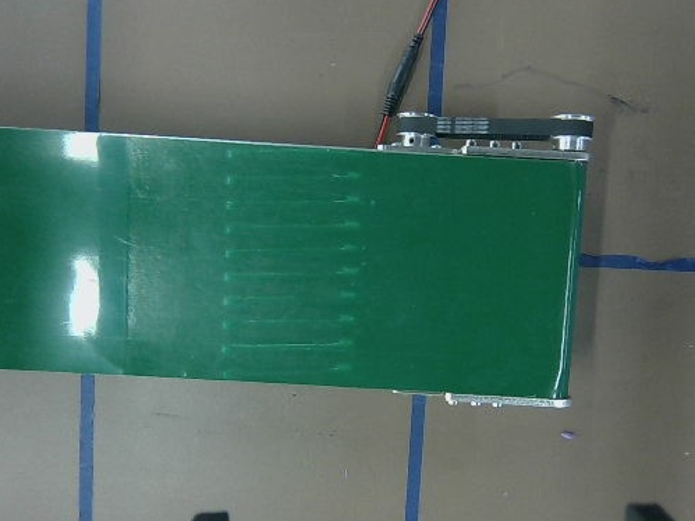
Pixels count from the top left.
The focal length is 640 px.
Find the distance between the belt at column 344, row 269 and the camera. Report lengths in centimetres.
Approximately 40.3 cm.
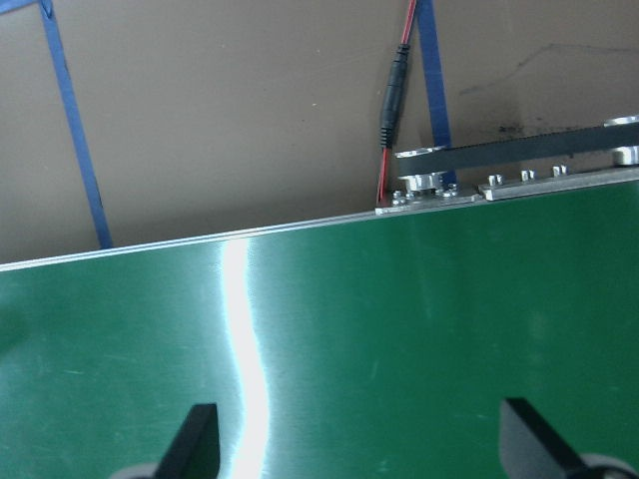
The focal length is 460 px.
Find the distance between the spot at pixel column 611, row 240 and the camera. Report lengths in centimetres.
Approximately 21.0 cm.
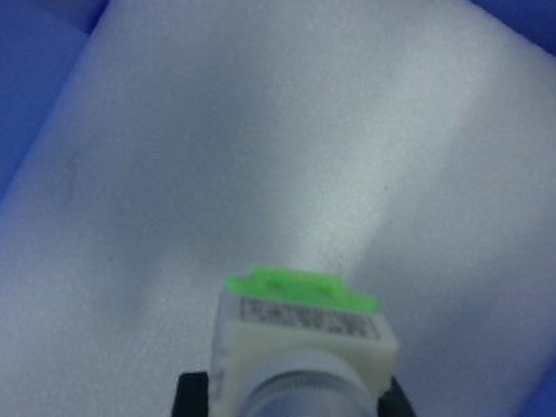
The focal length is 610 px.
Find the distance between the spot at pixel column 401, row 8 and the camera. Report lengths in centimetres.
Approximately 20.9 cm.
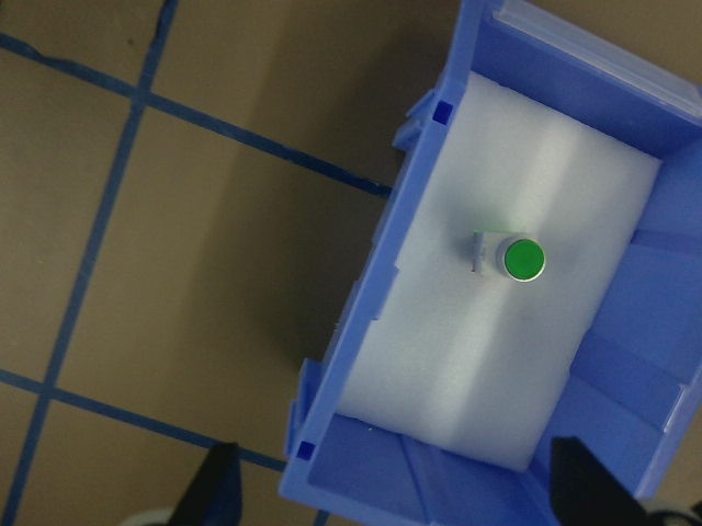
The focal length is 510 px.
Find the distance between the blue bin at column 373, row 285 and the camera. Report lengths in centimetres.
Approximately 28.1 cm.
